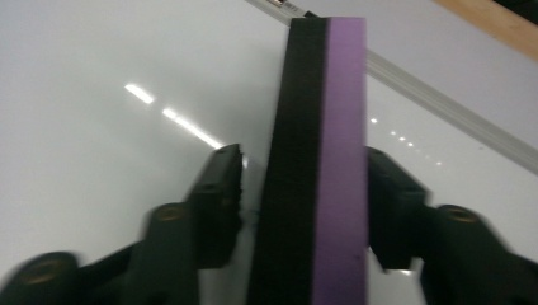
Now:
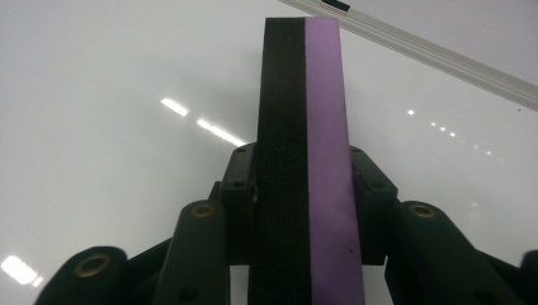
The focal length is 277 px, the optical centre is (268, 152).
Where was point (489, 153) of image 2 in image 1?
[453, 190]
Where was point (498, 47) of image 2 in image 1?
[465, 83]
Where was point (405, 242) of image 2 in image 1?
on the gripper
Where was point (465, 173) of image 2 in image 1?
hidden
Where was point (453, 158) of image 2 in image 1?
hidden
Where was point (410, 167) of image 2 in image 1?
hidden
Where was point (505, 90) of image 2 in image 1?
[470, 129]
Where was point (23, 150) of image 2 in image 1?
out of view
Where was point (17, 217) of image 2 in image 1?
out of view
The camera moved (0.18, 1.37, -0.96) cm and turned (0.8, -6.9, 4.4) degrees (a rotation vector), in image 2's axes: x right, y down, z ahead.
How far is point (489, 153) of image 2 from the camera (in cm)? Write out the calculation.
Match in image 1: (453, 190)
Lens distortion: small
Corrected for the turn = (453, 190) rotated by (-0.8, 6.9, -4.4) degrees = (509, 181)
Disparity in y = 181 - 153 = 28 px
Pixels from centre = 181 - 152 = 29 px
Depth = (focal length * move down - pixels from centre * move ahead) / disparity = (277 * 1.37 - 29 * (-0.96)) / 28 = (379.49 - (-27.84)) / 28 = 407.33 / 28 = 14.5 cm
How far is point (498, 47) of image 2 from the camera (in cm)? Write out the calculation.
Match in image 1: (465, 83)
Lens distortion: small
Corrected for the turn = (465, 83) rotated by (-0.8, 6.9, -4.4) degrees = (513, 63)
Disparity in y = 63 - 47 = 16 px
Pixels from centre = 63 - 152 = -89 px
Depth = (focal length * move down - pixels from centre * move ahead) / disparity = (277 * 1.37 - (-89) * (-0.96)) / 16 = (379.49 - 85.44) / 16 = 294.05 / 16 = 18.4 cm
